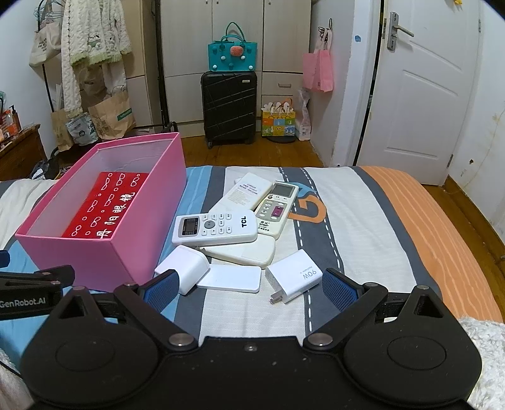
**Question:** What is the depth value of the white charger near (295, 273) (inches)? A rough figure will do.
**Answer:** It's about 11 in away.

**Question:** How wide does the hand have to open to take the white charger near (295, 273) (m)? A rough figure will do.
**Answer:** Roughly 0.06 m.

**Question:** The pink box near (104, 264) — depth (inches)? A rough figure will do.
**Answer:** Roughly 9 in.

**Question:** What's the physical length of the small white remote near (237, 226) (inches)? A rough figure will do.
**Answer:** It's about 5 in long.

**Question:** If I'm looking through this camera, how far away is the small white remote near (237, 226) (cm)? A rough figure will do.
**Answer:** It's about 32 cm away.

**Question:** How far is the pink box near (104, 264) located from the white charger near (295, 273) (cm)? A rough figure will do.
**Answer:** That's roughly 22 cm.

